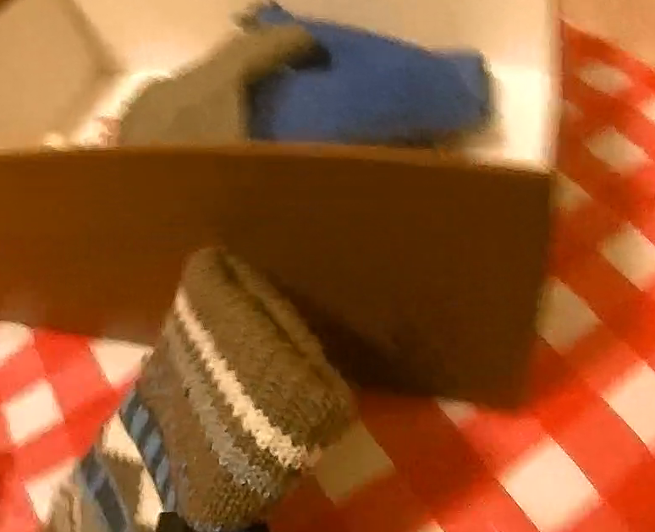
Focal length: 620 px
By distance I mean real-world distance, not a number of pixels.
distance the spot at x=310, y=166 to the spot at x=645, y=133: 252 mm.
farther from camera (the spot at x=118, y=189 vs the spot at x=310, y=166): The spot at x=118, y=189.
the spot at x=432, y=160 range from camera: 153 mm.
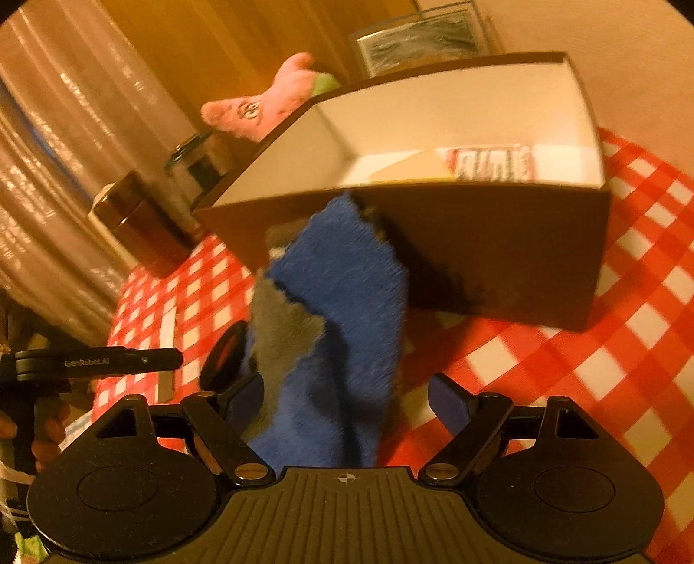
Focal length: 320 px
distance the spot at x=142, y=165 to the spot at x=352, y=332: 1454 mm.
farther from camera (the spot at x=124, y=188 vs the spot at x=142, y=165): The spot at x=142, y=165.
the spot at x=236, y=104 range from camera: 458 mm.
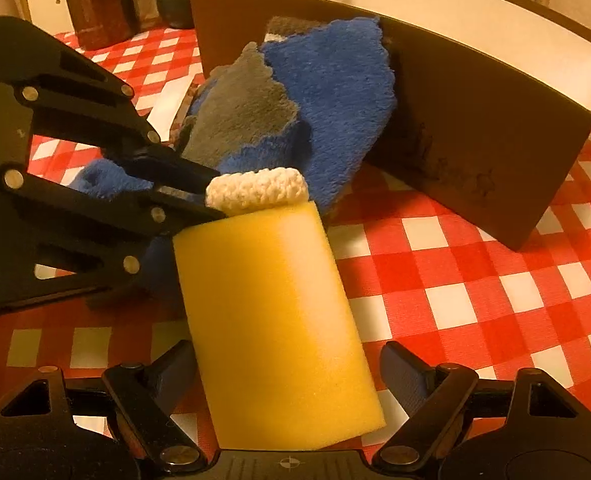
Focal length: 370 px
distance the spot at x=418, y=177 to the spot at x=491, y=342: 124 mm.
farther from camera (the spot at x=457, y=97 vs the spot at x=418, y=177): The spot at x=418, y=177.
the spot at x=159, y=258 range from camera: 188 mm.
